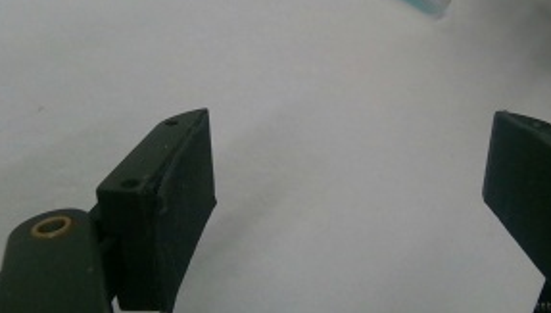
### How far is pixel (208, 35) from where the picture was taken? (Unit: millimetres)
185 mm

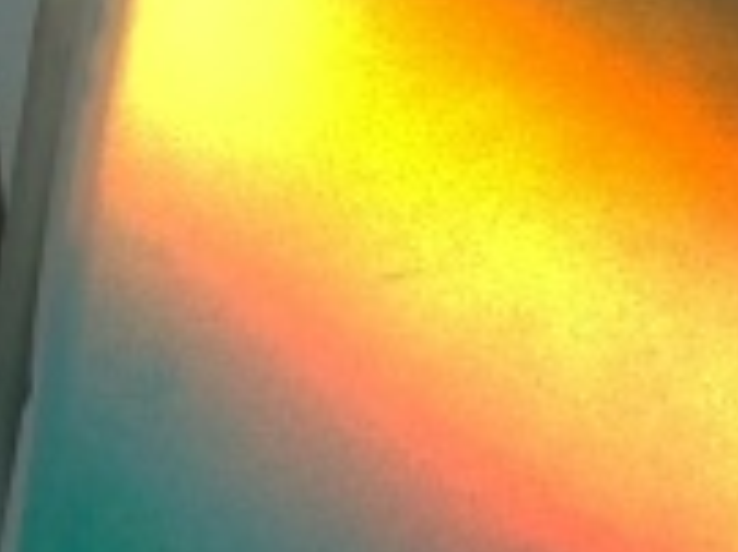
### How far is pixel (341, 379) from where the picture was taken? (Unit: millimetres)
81 mm

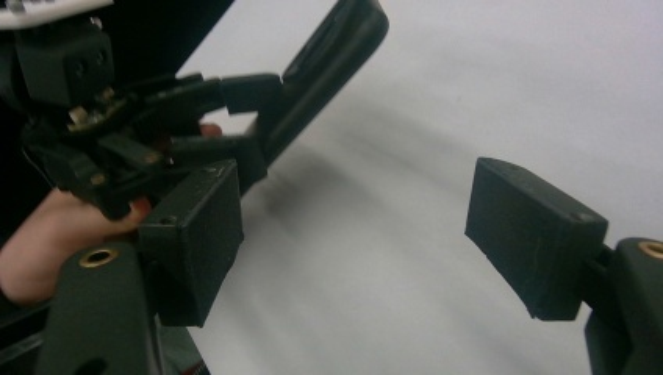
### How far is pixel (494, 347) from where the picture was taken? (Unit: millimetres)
154 mm

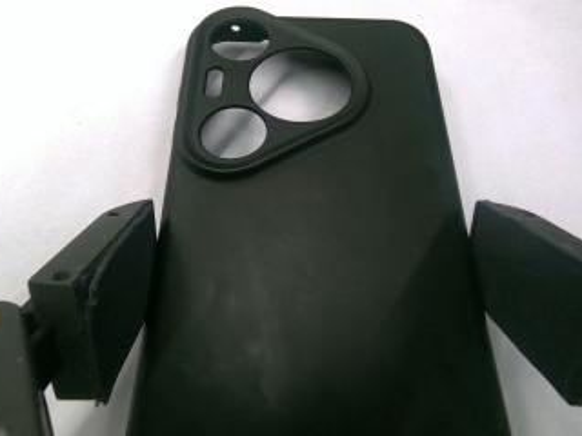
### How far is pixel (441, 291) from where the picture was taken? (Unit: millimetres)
84 mm

